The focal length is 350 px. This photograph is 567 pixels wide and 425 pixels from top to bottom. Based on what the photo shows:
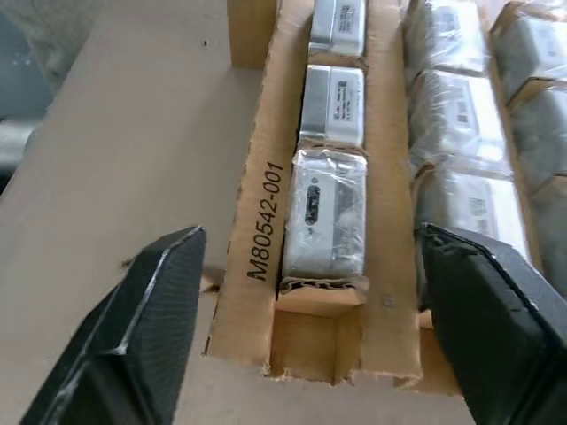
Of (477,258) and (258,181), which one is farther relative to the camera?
(258,181)

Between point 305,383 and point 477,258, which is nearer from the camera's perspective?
point 477,258

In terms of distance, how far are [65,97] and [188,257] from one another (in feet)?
0.500

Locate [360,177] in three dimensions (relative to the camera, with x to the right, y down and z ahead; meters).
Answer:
(0.026, -0.011, 0.113)

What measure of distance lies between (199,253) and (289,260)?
26 millimetres

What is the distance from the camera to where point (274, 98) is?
14.2cm

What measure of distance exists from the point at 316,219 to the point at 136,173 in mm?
99

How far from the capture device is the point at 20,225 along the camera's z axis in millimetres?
150

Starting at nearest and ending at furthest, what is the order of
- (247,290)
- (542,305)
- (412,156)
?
(542,305) → (247,290) → (412,156)

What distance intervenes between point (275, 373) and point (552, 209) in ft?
0.348

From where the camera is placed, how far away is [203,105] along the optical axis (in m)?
0.185

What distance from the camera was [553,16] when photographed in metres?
0.152

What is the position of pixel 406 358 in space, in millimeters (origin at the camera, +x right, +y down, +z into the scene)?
(35, 40, 95)

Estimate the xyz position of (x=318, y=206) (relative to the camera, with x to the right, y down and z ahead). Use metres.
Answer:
(0.012, -0.002, 0.107)

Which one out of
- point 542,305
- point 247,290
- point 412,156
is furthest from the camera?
point 412,156

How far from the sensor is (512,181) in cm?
11.3

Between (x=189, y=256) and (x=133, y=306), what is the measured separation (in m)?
0.027

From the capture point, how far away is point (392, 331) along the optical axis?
98mm

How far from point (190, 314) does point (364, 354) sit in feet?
0.159

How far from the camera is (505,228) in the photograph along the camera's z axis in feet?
0.339

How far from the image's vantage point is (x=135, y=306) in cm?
6.2

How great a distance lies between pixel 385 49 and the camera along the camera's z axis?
159 mm
